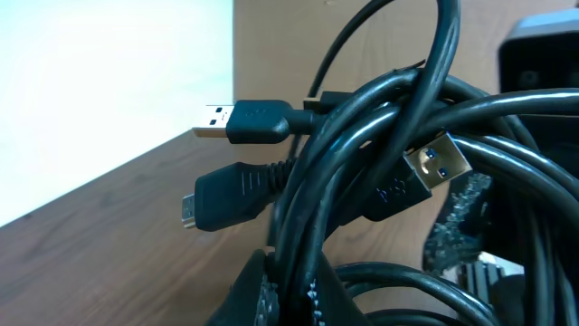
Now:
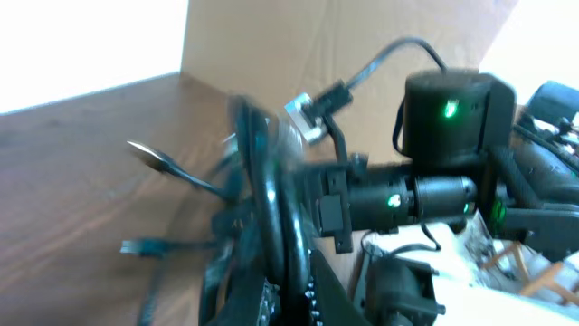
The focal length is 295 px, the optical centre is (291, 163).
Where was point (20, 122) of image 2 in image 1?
[115, 182]
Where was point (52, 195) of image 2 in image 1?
[154, 246]
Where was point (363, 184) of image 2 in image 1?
moved
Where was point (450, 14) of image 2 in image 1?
out of view
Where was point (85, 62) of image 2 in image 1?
[157, 118]
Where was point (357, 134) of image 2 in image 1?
hidden
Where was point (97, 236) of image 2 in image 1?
[199, 282]
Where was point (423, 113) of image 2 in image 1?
moved
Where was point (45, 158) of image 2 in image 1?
[141, 213]
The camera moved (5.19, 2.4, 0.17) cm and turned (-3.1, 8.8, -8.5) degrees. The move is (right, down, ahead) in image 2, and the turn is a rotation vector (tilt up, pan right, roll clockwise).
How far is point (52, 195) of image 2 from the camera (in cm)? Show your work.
Same point in image 1: (154, 246)
Lens distortion: small
Without the rotation = (154, 246) rotated by (3.1, -8.8, 8.5) degrees = (86, 210)
Parallax in x = 86 − 52 = 34 px
Pixels from centre = 86 − 291 = -205 px
Depth = (focal length × move right − pixels from centre × move ahead) / parallax = (295 × 5.19 − (-205) × 0.17) / 34 = (1531.05 − (-34.85)) / 34 = 1565.9 / 34 = 46.1 cm
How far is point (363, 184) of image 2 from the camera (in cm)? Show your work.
Same point in image 1: it moved, so can't triangulate
Depth by eye ≈ 23.6 cm
